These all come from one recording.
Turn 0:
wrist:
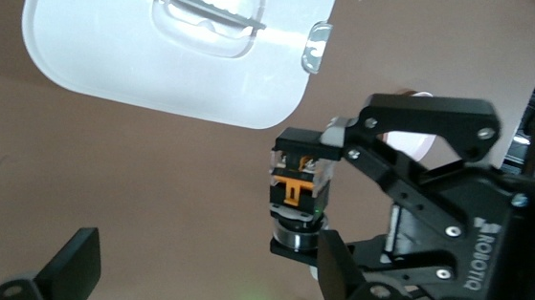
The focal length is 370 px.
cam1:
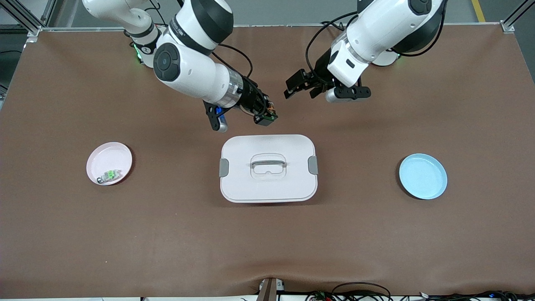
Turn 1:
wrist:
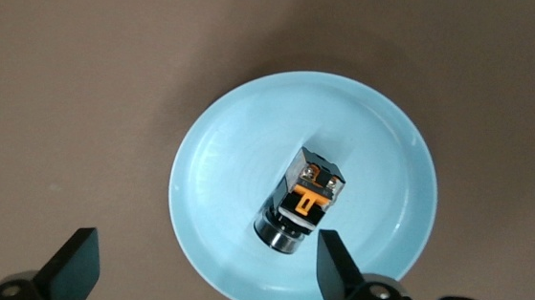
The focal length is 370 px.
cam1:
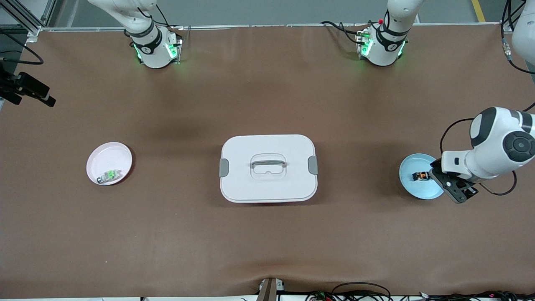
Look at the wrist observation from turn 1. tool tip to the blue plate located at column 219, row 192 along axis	4 inches
